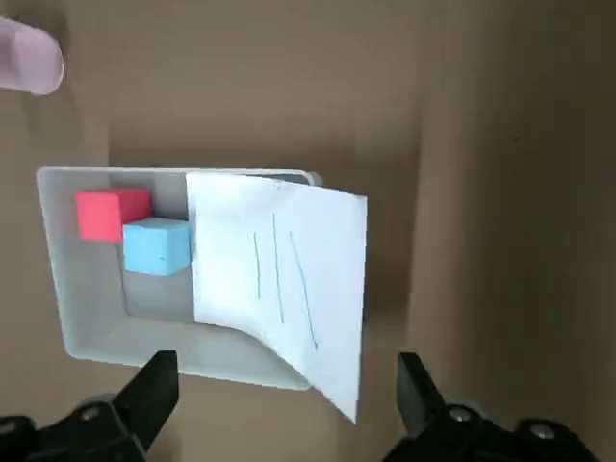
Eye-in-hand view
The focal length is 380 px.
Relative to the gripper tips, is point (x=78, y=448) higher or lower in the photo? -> lower
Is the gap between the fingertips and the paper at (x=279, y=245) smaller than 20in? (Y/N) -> Y
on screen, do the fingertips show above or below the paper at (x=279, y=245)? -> below
